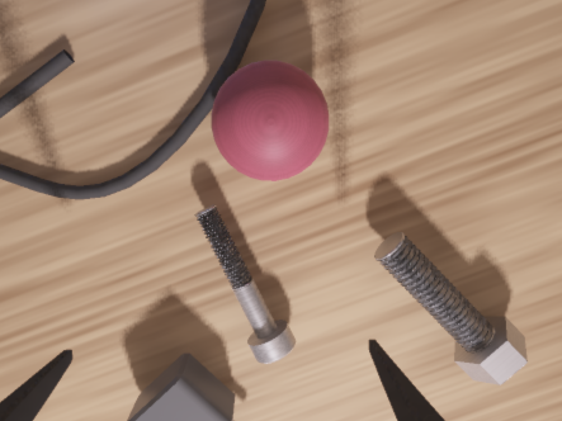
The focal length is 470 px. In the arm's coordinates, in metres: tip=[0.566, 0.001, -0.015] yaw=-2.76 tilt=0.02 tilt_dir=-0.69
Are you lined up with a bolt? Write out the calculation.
Bolt: pixel (268, 332)
Where the gripper would land: (229, 308)
Error right in the image ≈ 0.017 m
Error up in the image ≈ -0.006 m
Image right, in the arm's axes = (cos(yaw), sin(yaw)) = (cos(-2.76), sin(-2.76)) = (-0.928, -0.372)
Image up, in the arm's axes = (-sin(yaw), cos(yaw)) = (0.372, -0.928)
Move = error right × image right + error up × image up = 0.017 × (-0.928, -0.372) + (-0.006) × (0.372, -0.928) = (-0.018, -0.001) m
Goal = tip + move = (0.566, 0.001) + (-0.018, -0.001) = (0.548, 0.000) m
Length of the move = √((-0.018)² + (-0.001)²) = 0.018 m
Lined up (within 0.02 m)? 0.018 < 0.02, so yes
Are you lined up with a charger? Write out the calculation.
Charger: pixel (185, 414)
Where the gripper would land: (229, 308)
Error right in the image ≈ -0.017 m
Error up in the image ≈ -0.035 m
Image right, in the arm's axes = (cos(yaw), sin(yaw)) = (cos(-2.76), sin(-2.76)) = (-0.928, -0.372)
Image up, in the arm's axes = (-sin(yaw), cos(yaw)) = (0.372, -0.928)
Move = error right × image right + error up × image up = -0.017 × (-0.928, -0.372) + (-0.035) × (0.372, -0.928) = (0.003, 0.039) m
Goal = tip + move = (0.566, 0.001) + (0.003, 0.039) = (0.569, 0.040) m
Length of the move = √(0.003² + 0.039²) = 0.039 m
Lined up (within 0.02 m)? 0.039 ≥ 0.02, so no
